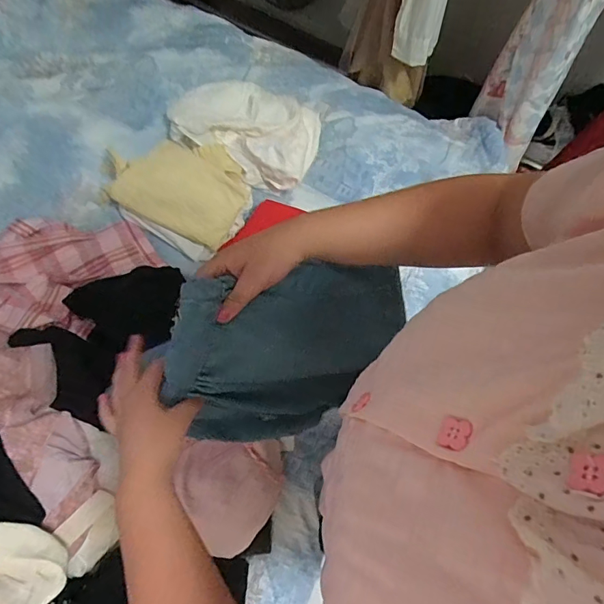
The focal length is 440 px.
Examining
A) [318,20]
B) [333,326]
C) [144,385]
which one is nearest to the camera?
[144,385]

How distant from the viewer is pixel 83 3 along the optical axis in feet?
3.396

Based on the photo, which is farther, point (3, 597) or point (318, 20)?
point (318, 20)

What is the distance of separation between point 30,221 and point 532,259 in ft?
3.145

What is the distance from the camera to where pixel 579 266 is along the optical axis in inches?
8.55

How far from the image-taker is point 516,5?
1.073m

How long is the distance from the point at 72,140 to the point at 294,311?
2.698 feet

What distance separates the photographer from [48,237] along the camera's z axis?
89.8cm

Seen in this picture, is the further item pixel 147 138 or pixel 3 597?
pixel 147 138

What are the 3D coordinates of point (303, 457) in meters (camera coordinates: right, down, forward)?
(0.003, 0.283, 0.801)

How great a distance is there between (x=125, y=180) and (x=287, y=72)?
468 mm

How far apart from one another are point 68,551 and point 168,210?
58.8cm

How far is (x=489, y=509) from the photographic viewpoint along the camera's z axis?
18.2 centimetres

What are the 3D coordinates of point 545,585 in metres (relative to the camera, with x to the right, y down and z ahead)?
(0.073, 0.085, 0.132)

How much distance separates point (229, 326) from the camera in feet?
1.278

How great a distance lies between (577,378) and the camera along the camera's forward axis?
0.542 ft

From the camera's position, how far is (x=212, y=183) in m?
0.858

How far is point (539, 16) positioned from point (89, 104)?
93.5 cm

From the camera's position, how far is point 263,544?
74.1 cm

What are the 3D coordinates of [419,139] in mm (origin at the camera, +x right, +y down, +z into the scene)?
(268, -371, 1007)

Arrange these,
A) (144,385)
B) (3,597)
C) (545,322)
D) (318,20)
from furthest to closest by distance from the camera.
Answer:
(318,20)
(3,597)
(144,385)
(545,322)

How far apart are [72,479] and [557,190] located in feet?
2.302

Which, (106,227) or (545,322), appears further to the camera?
(106,227)
